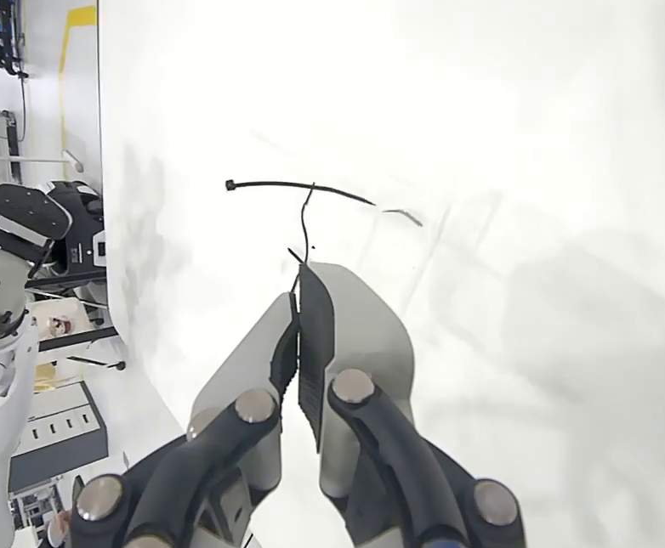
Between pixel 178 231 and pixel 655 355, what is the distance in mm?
344

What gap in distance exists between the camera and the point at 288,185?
241 millimetres

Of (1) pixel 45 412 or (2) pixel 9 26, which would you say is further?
(2) pixel 9 26

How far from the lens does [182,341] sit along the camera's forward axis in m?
0.396

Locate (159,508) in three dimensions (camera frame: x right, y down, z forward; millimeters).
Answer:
(-27, 37, 62)

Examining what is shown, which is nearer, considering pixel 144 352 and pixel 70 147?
pixel 144 352

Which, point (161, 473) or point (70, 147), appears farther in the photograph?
point (70, 147)

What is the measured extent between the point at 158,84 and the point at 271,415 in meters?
0.357

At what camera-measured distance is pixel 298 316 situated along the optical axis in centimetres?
11.1

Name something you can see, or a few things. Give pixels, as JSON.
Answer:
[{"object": "thin black zip tie", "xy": [304, 222]}]

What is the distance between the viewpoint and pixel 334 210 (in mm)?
218

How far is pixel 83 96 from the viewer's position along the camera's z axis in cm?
210.4

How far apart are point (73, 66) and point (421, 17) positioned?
2.780 m

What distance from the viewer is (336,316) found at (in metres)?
0.097

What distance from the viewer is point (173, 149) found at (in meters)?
0.345

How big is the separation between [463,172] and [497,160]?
14mm

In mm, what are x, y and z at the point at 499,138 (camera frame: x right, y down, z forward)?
(60, -48, 149)

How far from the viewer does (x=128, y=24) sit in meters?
0.372
